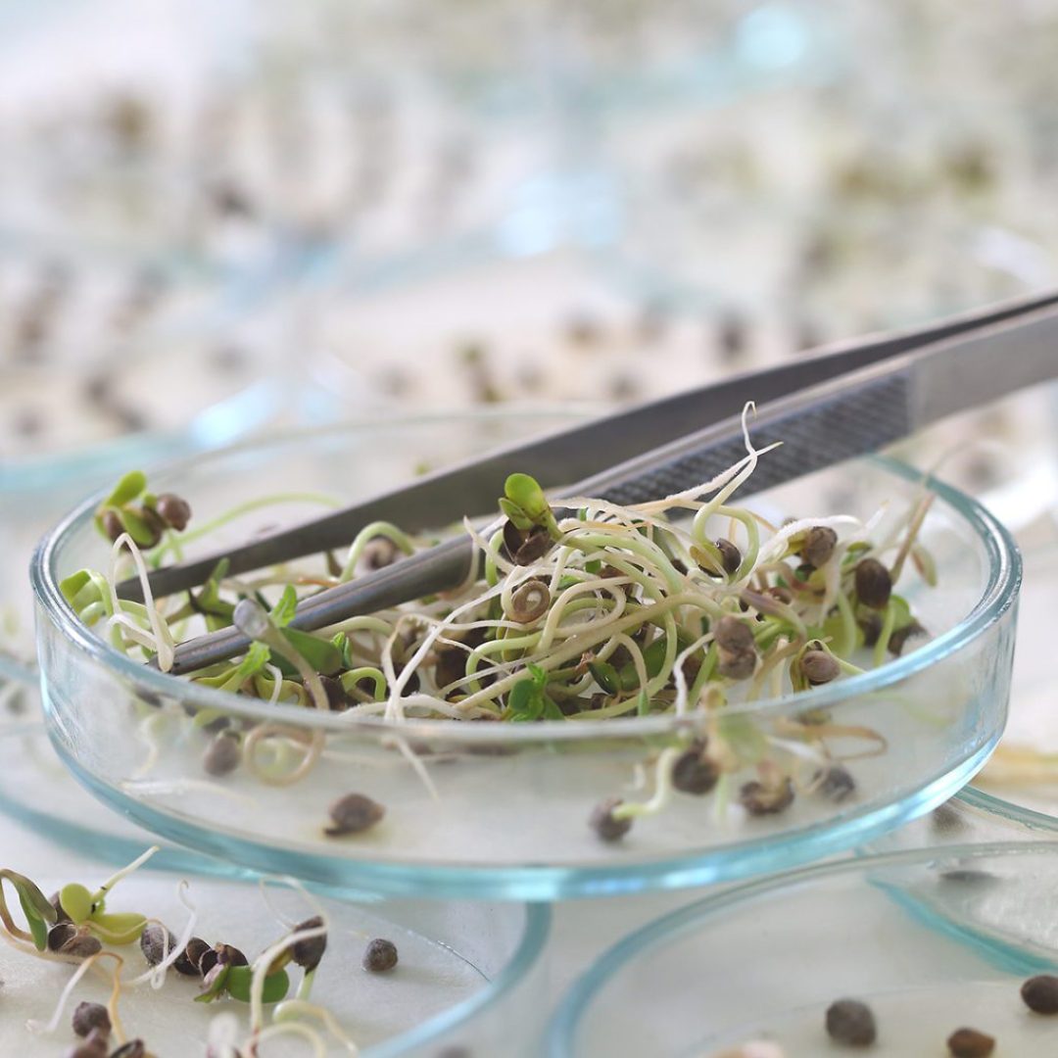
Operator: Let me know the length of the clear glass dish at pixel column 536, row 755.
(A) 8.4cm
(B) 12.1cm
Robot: (A) 8.4cm
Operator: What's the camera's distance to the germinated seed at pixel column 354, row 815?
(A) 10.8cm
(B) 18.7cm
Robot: (B) 18.7cm
